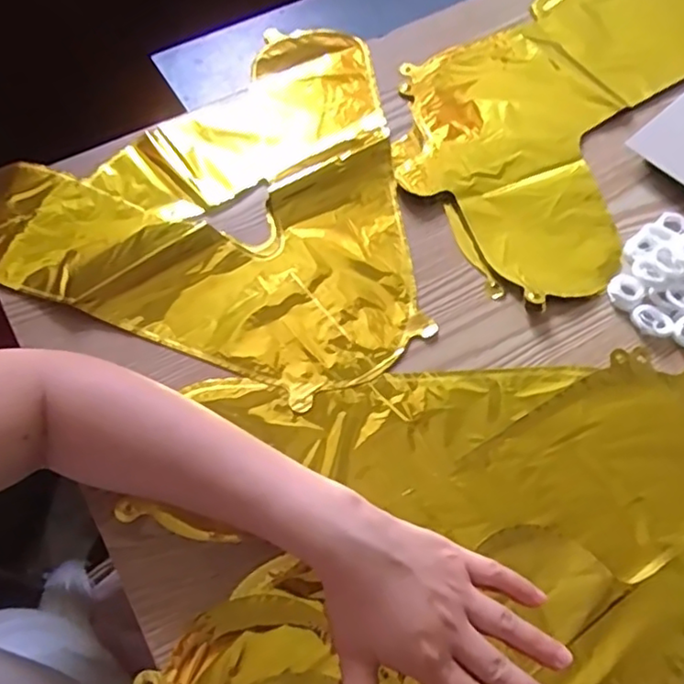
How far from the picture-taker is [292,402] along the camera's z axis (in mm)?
440

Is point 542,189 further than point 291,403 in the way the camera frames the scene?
Yes

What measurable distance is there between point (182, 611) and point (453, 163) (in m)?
0.391

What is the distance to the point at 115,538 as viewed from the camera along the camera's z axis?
1.307ft

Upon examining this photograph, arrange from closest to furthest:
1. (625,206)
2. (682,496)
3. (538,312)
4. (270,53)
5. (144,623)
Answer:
(144,623) < (682,496) < (538,312) < (625,206) < (270,53)

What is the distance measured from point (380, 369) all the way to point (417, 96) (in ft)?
0.885

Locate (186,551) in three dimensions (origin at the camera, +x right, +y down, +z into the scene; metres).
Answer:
(-0.096, 0.129, 0.395)

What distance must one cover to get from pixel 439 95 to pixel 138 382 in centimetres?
37.4

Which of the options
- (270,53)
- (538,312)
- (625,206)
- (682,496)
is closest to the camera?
(682,496)

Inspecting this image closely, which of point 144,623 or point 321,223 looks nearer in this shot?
point 144,623

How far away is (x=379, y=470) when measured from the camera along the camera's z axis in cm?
42.3

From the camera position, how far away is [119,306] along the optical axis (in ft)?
1.517

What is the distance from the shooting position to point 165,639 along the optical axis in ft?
1.221

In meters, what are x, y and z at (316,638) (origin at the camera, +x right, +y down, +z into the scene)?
(-0.015, 0.171, 0.368)

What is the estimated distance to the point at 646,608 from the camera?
389mm

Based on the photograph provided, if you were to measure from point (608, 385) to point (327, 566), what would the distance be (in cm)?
24.0

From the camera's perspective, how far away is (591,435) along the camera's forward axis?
43.8cm

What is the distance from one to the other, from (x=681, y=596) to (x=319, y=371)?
0.267m

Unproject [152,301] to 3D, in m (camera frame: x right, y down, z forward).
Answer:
(-0.138, -0.030, 0.466)

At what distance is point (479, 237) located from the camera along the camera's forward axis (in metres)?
0.510

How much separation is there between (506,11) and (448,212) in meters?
0.249

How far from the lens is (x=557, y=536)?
1.331ft

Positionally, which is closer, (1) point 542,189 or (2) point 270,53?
(1) point 542,189
